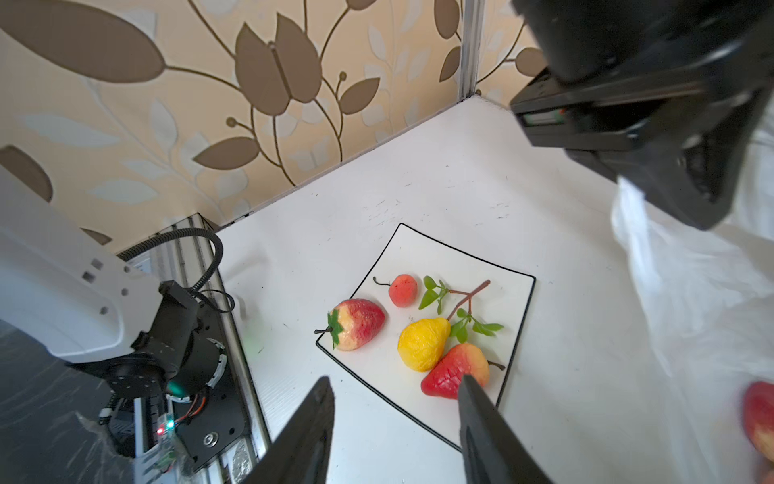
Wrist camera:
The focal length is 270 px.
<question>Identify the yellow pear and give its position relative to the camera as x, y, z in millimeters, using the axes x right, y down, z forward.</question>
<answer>(31, 110, 296)</answer>
